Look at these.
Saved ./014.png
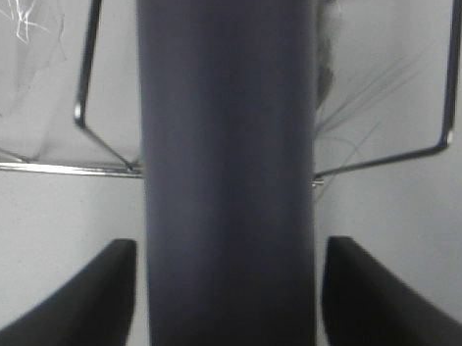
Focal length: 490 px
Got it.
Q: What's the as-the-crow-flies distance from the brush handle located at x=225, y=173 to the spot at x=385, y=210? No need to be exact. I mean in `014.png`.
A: 0.13m
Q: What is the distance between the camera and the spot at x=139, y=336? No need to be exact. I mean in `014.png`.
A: 0.20m
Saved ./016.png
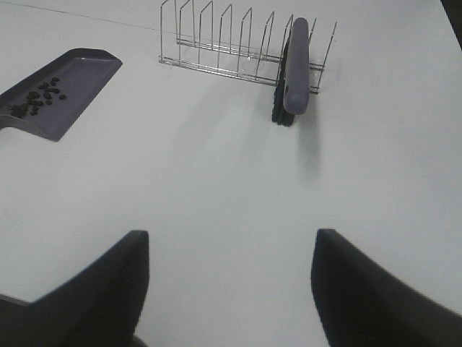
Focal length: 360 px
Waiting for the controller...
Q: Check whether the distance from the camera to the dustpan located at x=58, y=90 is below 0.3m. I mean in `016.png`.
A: no
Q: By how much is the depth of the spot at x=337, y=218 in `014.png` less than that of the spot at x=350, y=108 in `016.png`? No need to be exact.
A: 0.40m
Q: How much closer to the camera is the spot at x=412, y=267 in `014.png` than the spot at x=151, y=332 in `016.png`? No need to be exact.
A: 0.13m
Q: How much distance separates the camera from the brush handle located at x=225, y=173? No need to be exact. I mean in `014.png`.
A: 0.10m
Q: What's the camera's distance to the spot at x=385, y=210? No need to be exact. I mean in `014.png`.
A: 0.21m
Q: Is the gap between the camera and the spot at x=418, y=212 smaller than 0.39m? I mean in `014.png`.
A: yes
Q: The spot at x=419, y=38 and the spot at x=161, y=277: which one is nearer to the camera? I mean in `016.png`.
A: the spot at x=161, y=277
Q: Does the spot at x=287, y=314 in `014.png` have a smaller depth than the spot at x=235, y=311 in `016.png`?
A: yes
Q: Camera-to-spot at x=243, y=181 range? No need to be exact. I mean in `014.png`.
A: 0.10m
